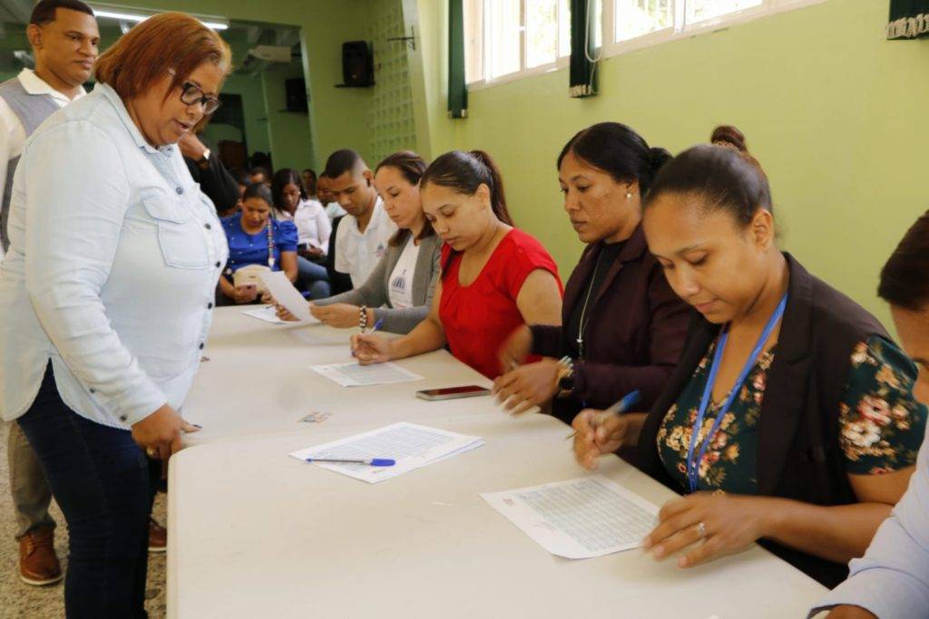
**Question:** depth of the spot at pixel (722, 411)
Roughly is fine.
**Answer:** Estimated at 1.4 meters.

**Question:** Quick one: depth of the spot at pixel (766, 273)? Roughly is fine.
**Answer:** I'd say 1.4 meters.

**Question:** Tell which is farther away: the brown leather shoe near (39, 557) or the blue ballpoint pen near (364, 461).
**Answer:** The farther one is the brown leather shoe.

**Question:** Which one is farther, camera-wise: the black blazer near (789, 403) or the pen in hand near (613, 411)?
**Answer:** The farther one is the pen in hand.

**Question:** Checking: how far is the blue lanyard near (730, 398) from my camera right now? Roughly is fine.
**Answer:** Looks like 1.4 meters.

